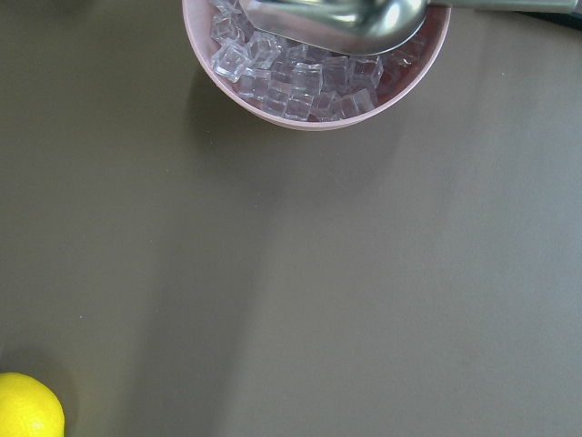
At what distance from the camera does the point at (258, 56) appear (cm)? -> 34.8
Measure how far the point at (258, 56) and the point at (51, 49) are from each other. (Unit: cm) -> 22.2
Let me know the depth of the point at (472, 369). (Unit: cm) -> 37.9
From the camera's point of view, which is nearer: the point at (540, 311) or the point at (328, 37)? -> point at (328, 37)
